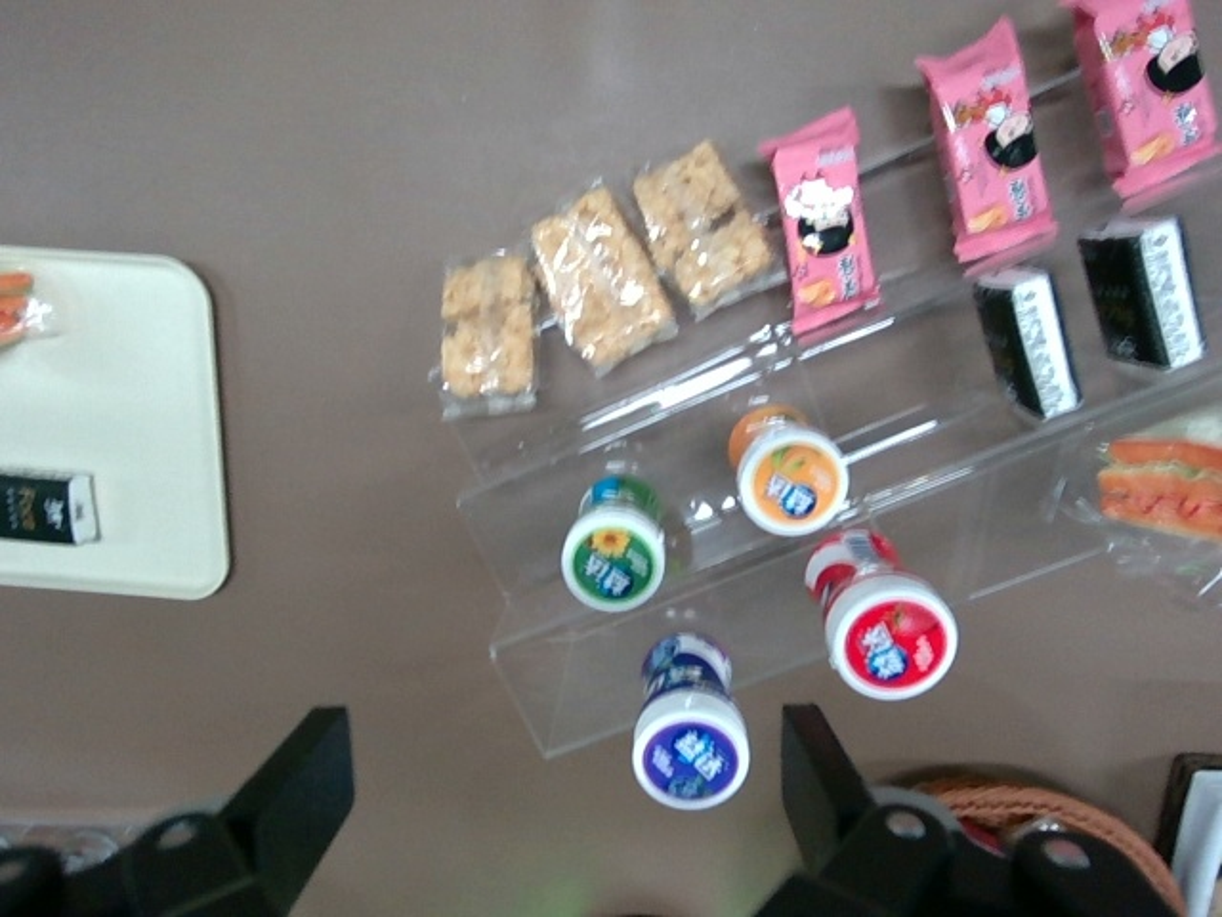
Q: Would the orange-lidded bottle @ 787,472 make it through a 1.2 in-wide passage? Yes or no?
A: No
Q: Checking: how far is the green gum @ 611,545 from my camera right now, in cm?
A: Approximately 38.7 cm.
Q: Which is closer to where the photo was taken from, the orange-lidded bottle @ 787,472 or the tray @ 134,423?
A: The orange-lidded bottle is closer.
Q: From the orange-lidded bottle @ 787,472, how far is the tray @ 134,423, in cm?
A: Approximately 49.9 cm.
